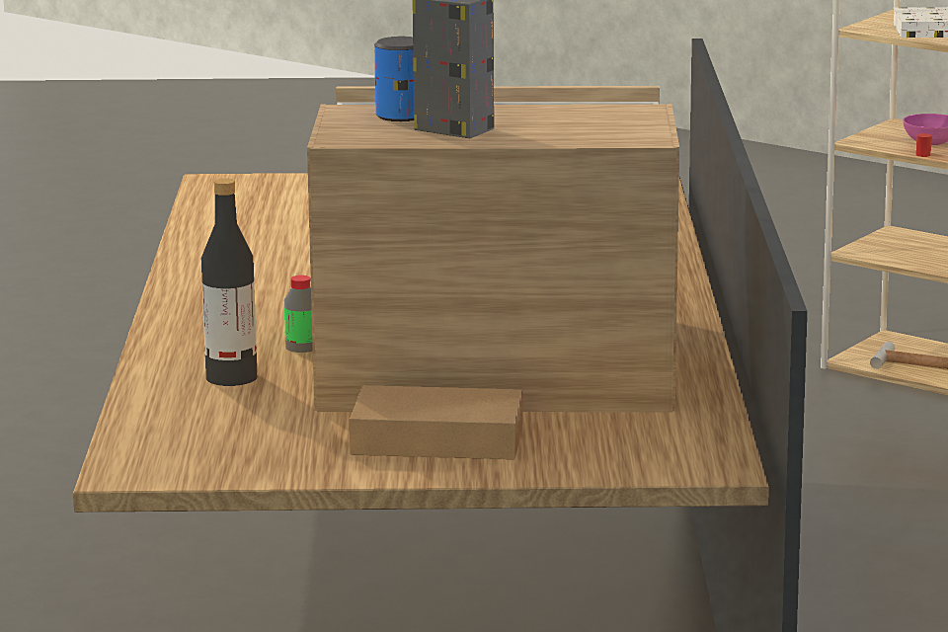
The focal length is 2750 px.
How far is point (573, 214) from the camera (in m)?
3.822
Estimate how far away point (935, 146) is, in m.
5.744
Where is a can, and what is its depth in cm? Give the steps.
Pixel: (394, 78)
Opposite edges: (394, 37), (394, 120)
Span in pixels = 120 - 37 = 83 px
Actual span ≈ 11.9 cm
Depth = focal length · actual span / span in pixels = 2750 · 11.9 / 83 = 394.3 cm
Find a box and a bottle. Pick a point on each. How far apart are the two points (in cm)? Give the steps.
Box: pixel (436, 422), depth ≈ 373.5 cm
Bottle: pixel (228, 296), depth ≈ 398.5 cm
Offset across the image ≈ 35.0 cm
Depth offset = 398.5 - 373.5 = 25.0 cm
Distance = √(offset across the image² + depth offset²) = √(35.0² + 25.0²) = 43.0 cm
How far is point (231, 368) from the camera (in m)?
4.020
